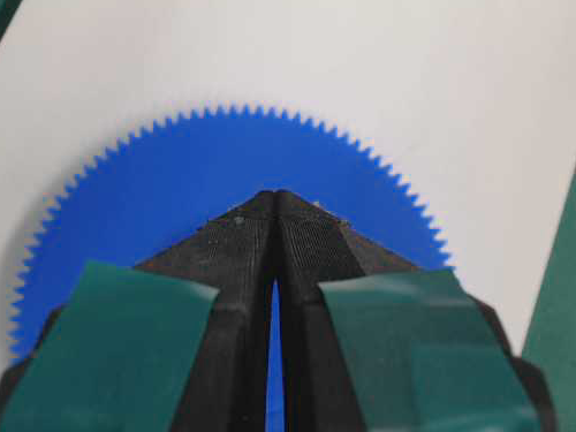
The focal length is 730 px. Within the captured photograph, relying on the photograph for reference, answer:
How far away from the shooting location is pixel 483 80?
0.285 m

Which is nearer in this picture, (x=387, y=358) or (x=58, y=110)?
(x=387, y=358)

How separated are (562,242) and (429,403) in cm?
23.0

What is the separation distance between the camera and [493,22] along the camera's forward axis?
288mm

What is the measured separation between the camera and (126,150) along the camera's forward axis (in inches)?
9.98

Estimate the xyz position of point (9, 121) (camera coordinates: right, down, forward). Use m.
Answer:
(-0.100, -0.034, 0.257)

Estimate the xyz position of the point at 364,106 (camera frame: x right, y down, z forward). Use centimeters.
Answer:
(2.9, -4.1, 27.8)

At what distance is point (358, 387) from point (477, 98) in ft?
0.756

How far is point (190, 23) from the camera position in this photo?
0.274 meters

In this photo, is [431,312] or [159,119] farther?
[159,119]

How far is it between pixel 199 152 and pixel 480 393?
19.8cm

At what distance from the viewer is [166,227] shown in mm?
251

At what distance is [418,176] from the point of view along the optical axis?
10.83 inches

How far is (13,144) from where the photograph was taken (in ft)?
0.839

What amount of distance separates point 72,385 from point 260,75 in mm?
217

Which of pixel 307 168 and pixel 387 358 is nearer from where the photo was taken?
pixel 387 358

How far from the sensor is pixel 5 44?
262 millimetres
